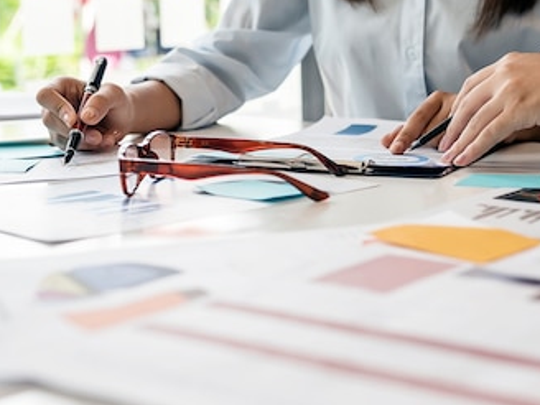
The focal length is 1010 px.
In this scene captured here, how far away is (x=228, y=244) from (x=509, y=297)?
0.19 m

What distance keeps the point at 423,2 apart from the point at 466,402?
3.70 ft

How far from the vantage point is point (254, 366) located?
1.26ft

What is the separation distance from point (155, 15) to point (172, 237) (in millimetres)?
1528

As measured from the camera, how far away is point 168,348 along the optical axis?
410 millimetres

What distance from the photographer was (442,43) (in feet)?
4.61

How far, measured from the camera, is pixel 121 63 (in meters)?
2.07

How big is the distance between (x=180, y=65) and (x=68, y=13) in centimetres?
69

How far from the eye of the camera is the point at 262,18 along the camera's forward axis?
1.54m

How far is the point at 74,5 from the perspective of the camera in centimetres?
199

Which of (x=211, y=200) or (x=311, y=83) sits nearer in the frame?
(x=211, y=200)

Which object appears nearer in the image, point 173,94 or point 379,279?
point 379,279

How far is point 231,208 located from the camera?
0.75 metres

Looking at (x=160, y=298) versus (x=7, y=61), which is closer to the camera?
(x=160, y=298)

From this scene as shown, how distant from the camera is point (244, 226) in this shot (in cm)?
68

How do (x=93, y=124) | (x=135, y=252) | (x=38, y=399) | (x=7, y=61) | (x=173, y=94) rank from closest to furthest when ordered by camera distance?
(x=38, y=399), (x=135, y=252), (x=93, y=124), (x=173, y=94), (x=7, y=61)

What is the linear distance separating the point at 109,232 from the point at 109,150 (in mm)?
449

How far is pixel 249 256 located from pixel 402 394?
220mm

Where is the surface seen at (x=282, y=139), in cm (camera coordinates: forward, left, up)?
(114, -1, 7)

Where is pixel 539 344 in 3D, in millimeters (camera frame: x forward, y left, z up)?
(395, -107, -57)

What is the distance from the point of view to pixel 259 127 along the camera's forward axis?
1.36 meters

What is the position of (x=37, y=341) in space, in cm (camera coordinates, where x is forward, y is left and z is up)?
(43, 10, -6)

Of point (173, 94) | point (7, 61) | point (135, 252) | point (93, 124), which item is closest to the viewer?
point (135, 252)
